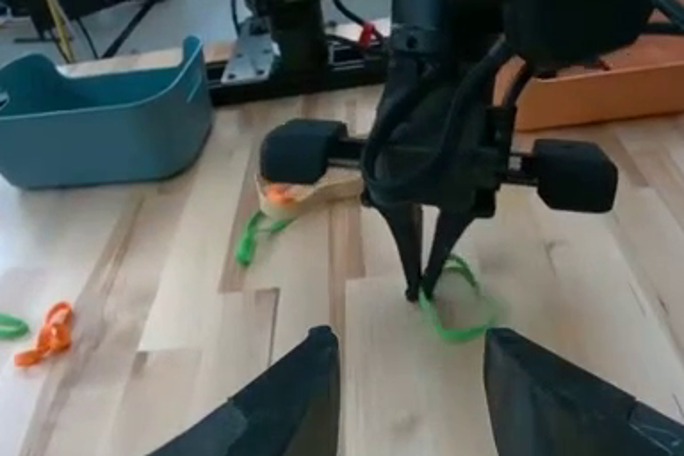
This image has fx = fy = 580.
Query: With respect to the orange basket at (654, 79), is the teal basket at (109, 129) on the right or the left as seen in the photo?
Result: left
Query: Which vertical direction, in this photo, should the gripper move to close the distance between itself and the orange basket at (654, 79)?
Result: up
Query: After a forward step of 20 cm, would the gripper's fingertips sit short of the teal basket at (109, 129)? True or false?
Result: true
